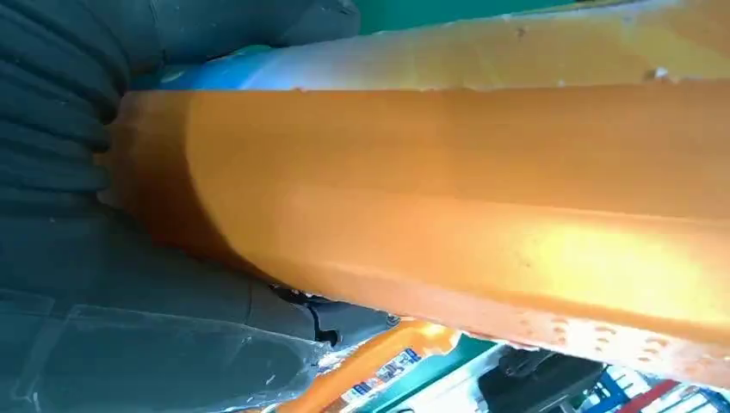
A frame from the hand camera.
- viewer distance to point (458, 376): 799 mm
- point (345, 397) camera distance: 426 mm
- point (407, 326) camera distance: 410 mm
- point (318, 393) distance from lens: 419 mm
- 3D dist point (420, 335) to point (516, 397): 530 mm
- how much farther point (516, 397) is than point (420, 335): 379 mm
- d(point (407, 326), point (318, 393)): 128 mm
